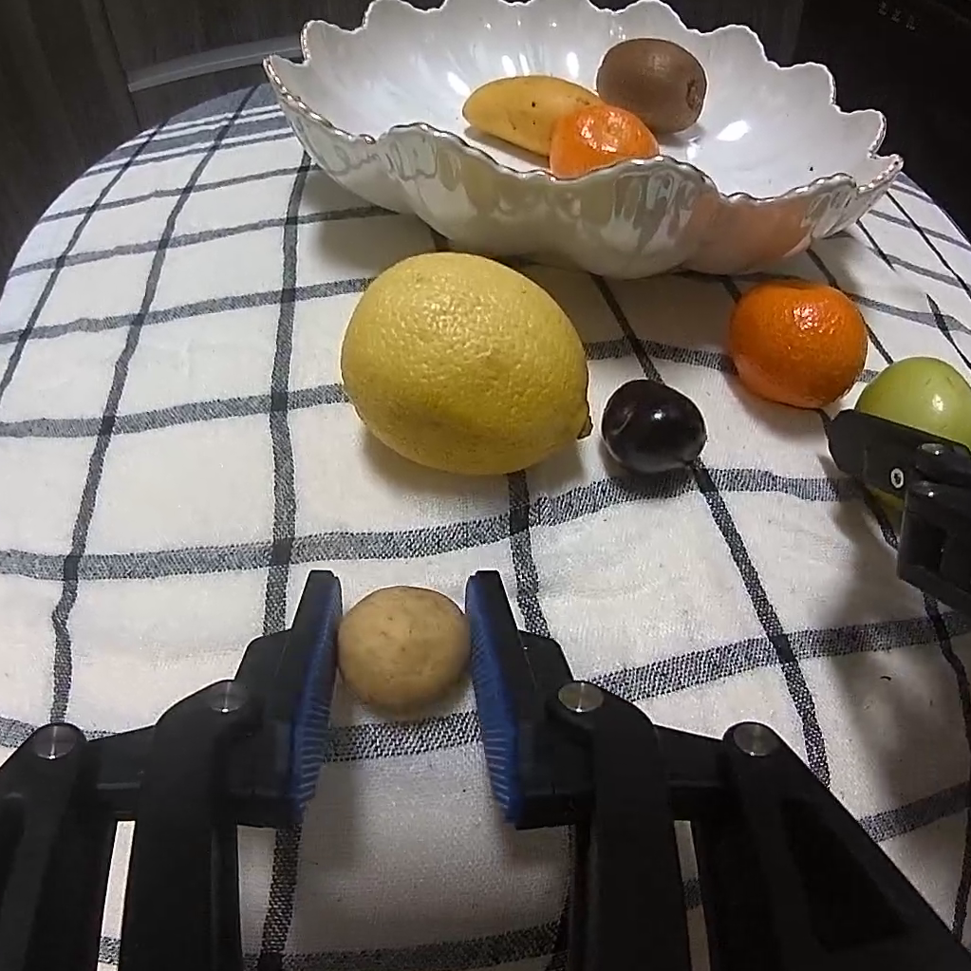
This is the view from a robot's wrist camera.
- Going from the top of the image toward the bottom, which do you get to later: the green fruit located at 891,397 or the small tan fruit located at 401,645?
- The small tan fruit
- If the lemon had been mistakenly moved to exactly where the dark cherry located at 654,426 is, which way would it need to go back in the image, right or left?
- Left
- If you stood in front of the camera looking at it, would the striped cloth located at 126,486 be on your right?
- Yes
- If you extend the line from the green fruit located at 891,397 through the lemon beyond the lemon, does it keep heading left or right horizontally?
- Left
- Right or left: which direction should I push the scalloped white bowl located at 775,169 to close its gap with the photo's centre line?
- Left
